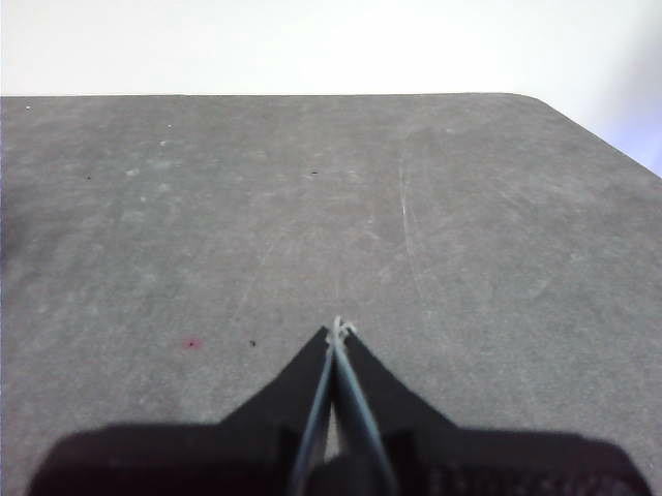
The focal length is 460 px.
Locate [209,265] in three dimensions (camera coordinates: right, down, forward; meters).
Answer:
(-0.099, 0.014, 0.357)

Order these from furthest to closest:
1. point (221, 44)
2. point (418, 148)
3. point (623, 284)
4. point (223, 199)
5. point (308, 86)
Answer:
point (308, 86)
point (221, 44)
point (418, 148)
point (223, 199)
point (623, 284)

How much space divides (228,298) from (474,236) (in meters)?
0.216

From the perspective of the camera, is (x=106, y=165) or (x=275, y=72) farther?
(x=275, y=72)

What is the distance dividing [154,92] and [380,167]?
400mm

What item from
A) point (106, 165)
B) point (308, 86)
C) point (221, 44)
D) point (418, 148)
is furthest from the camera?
point (308, 86)

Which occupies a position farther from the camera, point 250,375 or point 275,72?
point 275,72

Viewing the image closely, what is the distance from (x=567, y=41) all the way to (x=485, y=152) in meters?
0.312

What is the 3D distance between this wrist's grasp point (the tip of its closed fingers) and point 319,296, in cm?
19.9

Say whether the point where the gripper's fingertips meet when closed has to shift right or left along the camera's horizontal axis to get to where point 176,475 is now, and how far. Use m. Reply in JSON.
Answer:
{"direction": "left", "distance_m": 0.018}

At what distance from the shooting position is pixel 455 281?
351 millimetres

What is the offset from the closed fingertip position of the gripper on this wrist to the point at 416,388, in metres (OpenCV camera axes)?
(0.044, 0.055, 0.134)

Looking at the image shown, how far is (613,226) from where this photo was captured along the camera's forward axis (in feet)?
1.406

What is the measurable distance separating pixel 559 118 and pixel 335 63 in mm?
340

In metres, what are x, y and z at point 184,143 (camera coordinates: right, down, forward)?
(-0.184, -0.123, 0.557)

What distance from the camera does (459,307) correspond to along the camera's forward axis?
12.89 inches

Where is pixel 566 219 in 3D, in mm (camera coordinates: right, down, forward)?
(211, -25, 436)

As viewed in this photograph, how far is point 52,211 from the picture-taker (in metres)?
0.415

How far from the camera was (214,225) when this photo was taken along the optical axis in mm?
405

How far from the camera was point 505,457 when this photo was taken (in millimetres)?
54

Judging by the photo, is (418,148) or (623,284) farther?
(418,148)

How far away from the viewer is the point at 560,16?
2.297 ft

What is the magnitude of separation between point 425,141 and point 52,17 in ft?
1.745

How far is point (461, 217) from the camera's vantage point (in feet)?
1.421

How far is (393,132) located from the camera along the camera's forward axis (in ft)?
2.011

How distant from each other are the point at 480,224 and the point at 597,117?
1.755ft

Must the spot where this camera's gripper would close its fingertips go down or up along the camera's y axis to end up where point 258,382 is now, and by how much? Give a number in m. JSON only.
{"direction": "down", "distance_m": 0.052}
